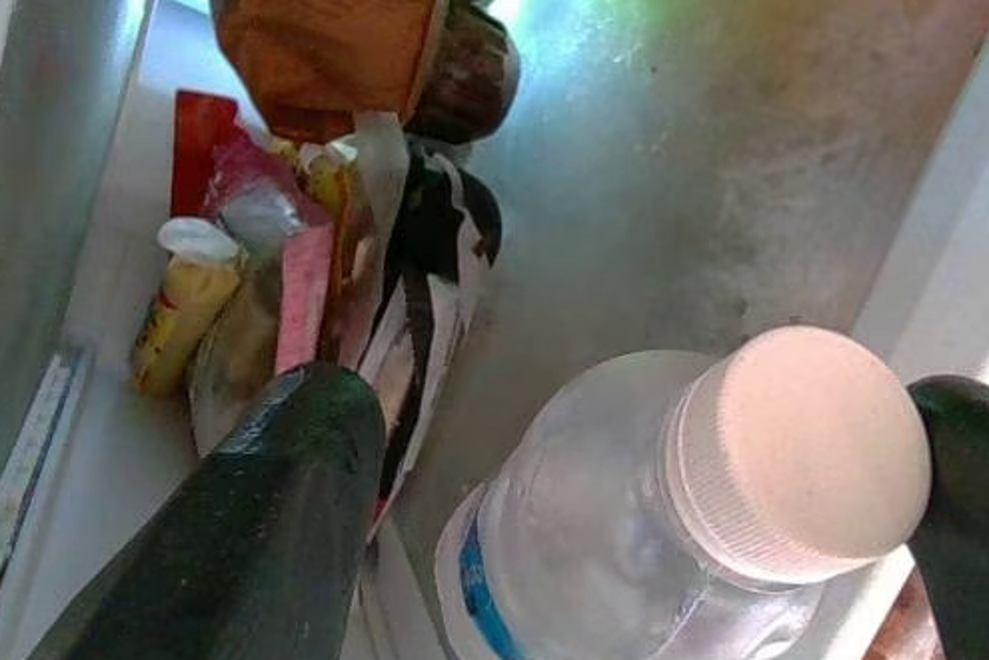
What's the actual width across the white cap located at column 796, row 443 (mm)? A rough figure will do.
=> 29 mm.
